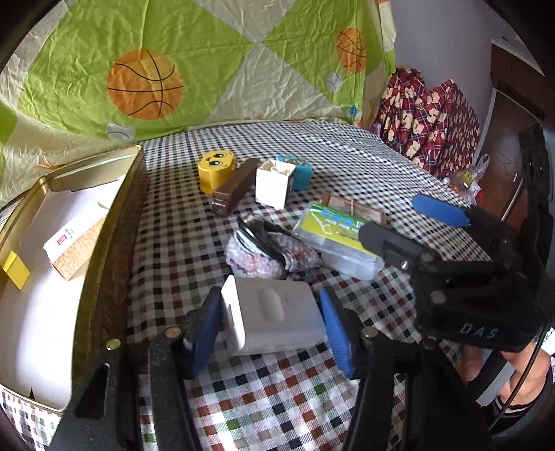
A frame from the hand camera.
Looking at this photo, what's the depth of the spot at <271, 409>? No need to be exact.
9 cm
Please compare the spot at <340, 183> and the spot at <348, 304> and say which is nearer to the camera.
the spot at <348, 304>
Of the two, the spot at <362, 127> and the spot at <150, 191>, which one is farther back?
the spot at <362, 127>
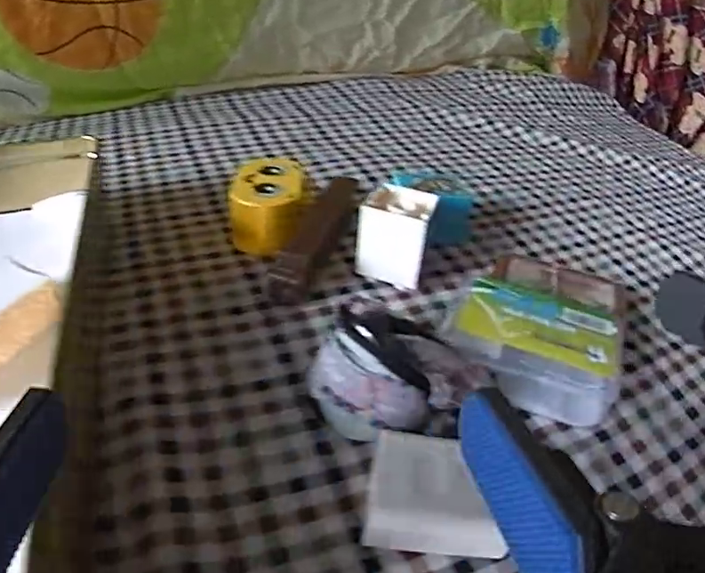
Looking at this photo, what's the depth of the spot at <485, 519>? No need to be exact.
15 cm
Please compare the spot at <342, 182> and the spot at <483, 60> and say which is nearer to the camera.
the spot at <342, 182>
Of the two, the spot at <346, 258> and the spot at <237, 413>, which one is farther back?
the spot at <346, 258>
